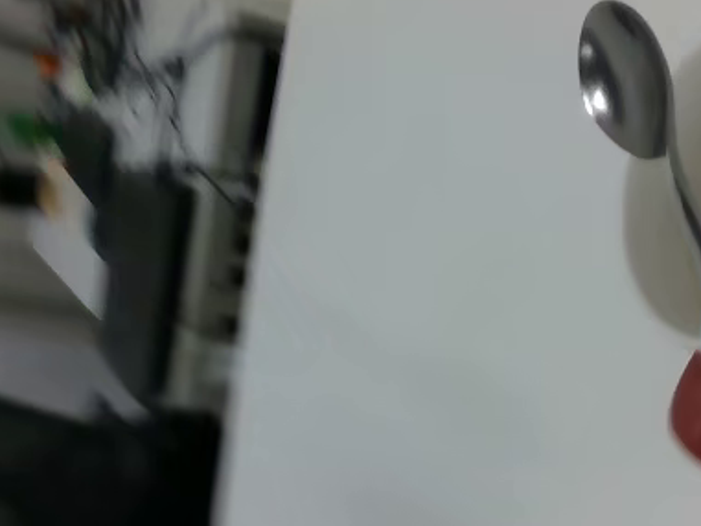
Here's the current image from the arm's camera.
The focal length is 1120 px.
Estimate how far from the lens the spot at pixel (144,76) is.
Approximately 1.5m.
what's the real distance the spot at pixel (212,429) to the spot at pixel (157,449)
Approximately 0.1m.
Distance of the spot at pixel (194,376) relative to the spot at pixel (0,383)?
Approximately 1.7m.
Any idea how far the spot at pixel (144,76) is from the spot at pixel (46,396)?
Approximately 1.5m.
